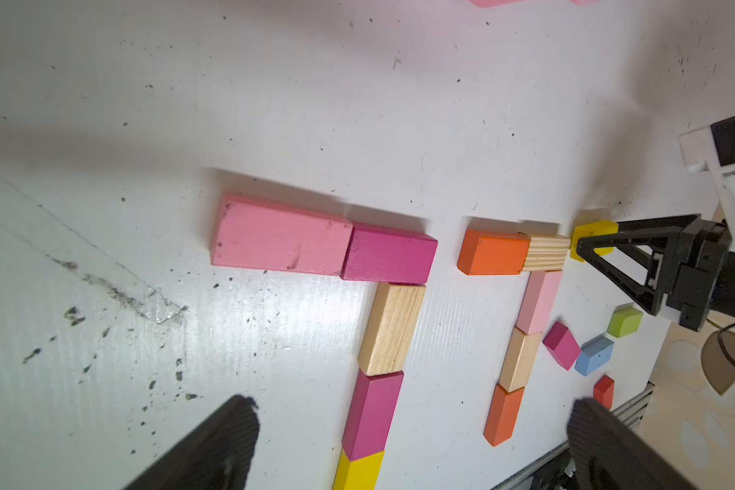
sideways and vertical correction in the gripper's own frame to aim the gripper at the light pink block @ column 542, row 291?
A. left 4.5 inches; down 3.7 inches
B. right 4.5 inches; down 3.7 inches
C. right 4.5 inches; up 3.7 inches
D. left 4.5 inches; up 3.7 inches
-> B. right 4.5 inches; down 3.7 inches
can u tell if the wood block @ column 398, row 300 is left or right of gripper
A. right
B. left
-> B. left
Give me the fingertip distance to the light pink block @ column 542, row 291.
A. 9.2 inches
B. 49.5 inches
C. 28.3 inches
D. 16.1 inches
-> A. 9.2 inches
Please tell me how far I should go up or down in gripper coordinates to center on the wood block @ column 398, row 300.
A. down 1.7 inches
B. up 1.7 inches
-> A. down 1.7 inches
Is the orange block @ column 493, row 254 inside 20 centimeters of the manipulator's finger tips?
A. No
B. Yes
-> B. Yes
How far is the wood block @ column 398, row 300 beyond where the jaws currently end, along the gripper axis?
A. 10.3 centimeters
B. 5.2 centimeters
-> A. 10.3 centimeters
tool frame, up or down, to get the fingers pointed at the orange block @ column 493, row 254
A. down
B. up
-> A. down
